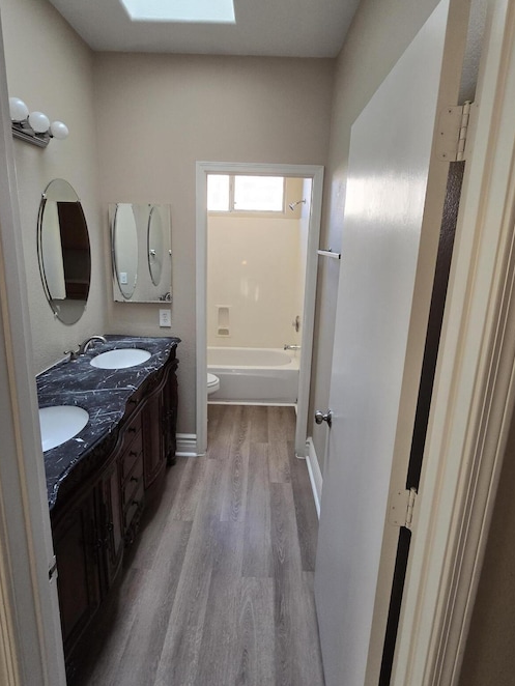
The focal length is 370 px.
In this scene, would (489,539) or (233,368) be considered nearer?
(489,539)

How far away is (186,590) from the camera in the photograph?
1.82 metres

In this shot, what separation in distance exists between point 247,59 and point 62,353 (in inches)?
83.7

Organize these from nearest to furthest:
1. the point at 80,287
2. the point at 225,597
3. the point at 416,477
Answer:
1. the point at 416,477
2. the point at 225,597
3. the point at 80,287

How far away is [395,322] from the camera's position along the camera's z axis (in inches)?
31.0

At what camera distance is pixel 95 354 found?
7.54ft

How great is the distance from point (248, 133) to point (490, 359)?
7.54 feet

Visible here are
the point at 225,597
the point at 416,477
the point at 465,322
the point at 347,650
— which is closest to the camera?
the point at 465,322

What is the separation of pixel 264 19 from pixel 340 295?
1617 mm

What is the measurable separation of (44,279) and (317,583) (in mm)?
1958

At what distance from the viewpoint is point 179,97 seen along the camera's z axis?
227 cm

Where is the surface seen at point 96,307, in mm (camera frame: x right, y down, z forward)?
(-1100, -257, 2537)

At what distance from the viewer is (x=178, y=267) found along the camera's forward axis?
2.57 metres

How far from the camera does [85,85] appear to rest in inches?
85.3

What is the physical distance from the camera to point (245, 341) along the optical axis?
14.3ft

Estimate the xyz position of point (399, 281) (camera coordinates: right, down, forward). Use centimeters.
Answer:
(30, -13, 77)

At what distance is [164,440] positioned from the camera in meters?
2.49

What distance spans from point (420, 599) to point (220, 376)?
10.2ft

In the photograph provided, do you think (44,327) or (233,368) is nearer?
(44,327)

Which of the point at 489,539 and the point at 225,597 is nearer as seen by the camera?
the point at 489,539

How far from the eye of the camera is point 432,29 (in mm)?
652

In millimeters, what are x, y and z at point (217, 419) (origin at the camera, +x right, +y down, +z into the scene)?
(-376, 696, 3522)

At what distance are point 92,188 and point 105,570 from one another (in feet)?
7.03
